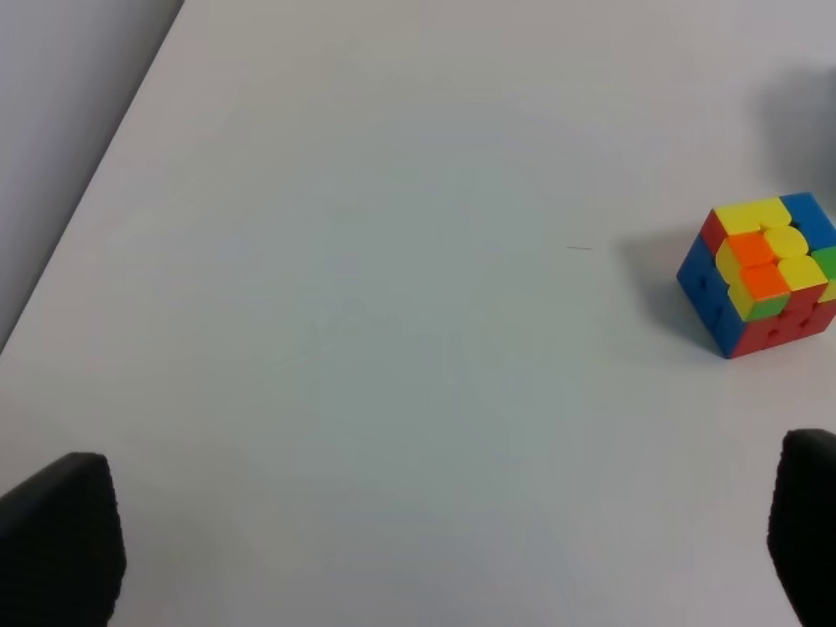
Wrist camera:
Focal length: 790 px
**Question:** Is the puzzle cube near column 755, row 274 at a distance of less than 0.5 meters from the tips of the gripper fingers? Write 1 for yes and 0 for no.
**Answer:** 1

